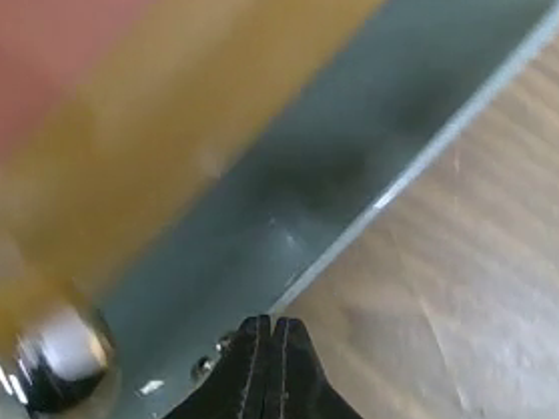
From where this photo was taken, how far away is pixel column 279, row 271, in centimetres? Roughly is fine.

Approx. 24 centimetres

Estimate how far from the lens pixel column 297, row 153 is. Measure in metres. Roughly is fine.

Approx. 0.24 metres

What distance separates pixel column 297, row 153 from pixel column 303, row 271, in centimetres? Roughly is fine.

Approx. 4 centimetres

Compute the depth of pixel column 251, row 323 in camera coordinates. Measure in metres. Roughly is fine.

Approx. 0.14 metres

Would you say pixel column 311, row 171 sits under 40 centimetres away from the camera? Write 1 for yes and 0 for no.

1

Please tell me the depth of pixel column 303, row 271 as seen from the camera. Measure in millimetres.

Approx. 231 millimetres

